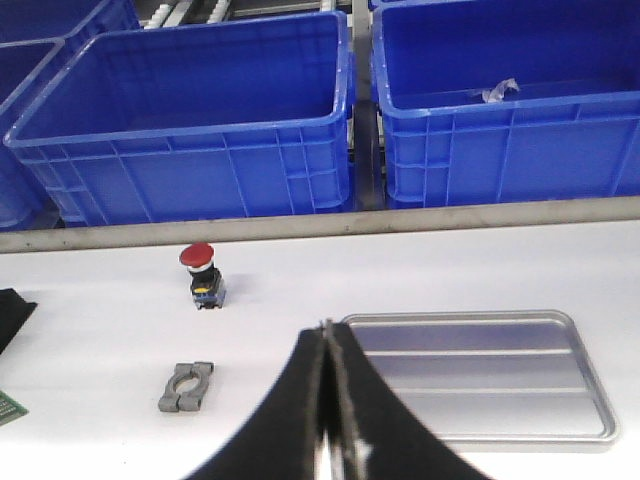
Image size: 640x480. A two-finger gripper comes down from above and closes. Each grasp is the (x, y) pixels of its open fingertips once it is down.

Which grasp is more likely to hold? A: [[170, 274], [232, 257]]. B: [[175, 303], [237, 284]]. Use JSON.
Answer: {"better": "A", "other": "misses"}

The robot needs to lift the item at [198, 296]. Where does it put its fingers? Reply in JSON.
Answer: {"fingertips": [[177, 282], [228, 264]]}

